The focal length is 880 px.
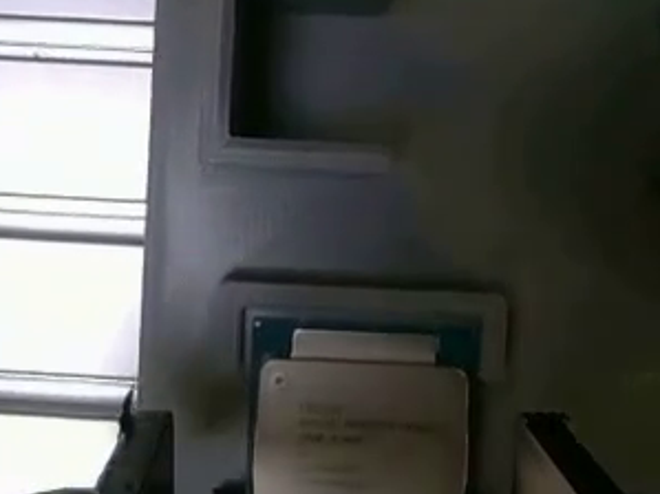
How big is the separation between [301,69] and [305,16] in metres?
0.011

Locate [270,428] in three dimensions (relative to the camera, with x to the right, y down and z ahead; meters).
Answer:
(-0.012, 0.036, 0.176)

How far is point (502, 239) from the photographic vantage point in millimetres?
189

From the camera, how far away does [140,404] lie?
0.188 m

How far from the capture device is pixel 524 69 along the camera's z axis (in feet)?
0.610

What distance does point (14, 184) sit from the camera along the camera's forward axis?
0.190 metres

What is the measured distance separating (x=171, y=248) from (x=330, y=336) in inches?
1.52

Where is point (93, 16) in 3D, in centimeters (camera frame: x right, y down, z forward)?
(-5.2, -5.1, 18.7)

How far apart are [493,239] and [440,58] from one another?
40mm

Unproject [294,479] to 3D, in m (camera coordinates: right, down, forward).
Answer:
(-0.007, 0.046, 0.178)

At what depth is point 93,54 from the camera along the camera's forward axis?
18.9 cm

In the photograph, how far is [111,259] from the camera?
19.2 centimetres

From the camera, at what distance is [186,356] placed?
0.614 feet

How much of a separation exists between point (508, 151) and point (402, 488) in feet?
0.239

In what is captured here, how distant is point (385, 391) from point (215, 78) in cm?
7.1

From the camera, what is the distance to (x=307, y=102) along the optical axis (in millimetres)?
184

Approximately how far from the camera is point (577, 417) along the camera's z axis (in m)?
0.194

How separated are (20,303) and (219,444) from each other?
0.054 m
